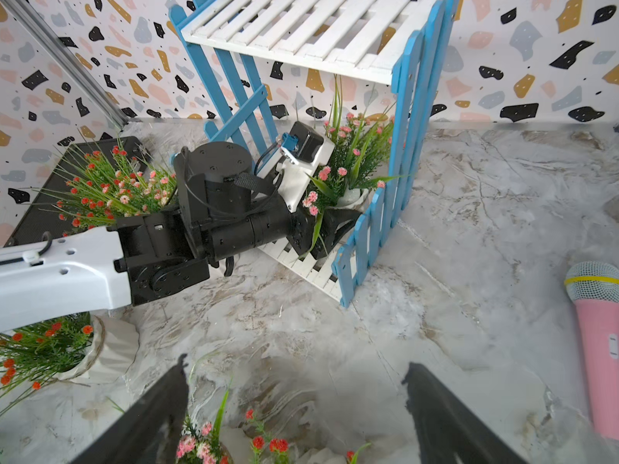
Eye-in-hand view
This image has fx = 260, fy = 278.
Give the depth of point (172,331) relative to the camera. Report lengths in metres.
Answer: About 0.428 m from the camera.
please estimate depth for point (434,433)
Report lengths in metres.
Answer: Roughly 0.081 m from the viewpoint.
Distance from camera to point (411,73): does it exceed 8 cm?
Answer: yep
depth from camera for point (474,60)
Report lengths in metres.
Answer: It's about 0.459 m away.
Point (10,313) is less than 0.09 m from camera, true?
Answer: nope
